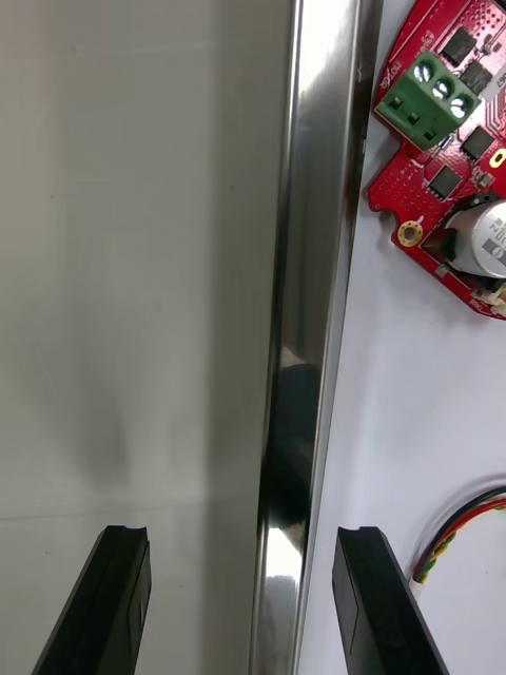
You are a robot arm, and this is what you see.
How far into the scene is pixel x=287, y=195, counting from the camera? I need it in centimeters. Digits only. 6.8
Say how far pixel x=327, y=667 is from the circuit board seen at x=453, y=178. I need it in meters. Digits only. 0.165
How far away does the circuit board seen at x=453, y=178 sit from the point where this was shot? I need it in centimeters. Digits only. 9.5
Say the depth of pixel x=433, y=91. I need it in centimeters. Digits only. 8.1
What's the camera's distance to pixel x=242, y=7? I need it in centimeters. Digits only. 8.7
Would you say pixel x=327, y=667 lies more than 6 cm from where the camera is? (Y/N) Y
